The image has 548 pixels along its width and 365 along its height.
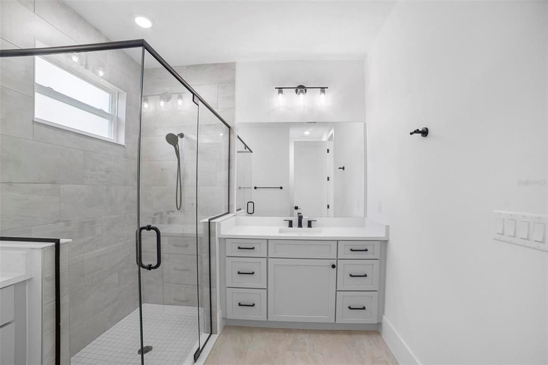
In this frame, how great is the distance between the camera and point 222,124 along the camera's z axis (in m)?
2.48

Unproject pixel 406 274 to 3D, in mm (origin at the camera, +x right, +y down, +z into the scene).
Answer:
(943, 657, 1726)

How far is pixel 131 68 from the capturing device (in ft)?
4.65

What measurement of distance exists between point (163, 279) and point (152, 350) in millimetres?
417

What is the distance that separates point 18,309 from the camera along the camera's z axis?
115 cm

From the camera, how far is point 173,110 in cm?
153

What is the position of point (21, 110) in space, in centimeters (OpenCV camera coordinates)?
(-147, -42, 141)

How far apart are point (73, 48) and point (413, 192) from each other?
2103 millimetres

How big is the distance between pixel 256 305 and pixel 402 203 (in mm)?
1521

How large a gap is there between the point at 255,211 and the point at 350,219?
3.47 ft

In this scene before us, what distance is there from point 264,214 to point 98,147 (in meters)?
1.63

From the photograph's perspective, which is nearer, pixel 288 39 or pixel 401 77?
pixel 401 77

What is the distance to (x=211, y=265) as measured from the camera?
2121mm

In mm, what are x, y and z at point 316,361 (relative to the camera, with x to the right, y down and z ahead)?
(319, 1343, 1819)

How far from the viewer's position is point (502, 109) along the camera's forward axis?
925 millimetres

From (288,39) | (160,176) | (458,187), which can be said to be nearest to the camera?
(458,187)

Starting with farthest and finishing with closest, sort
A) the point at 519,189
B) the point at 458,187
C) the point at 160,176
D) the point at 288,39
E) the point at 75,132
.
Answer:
the point at 288,39, the point at 75,132, the point at 160,176, the point at 458,187, the point at 519,189

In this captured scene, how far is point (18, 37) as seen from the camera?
1.52 metres

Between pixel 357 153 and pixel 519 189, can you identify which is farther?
pixel 357 153

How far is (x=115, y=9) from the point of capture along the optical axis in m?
1.89

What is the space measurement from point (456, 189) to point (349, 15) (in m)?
1.61

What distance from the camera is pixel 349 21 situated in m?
2.04

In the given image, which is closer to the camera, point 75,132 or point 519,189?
point 519,189
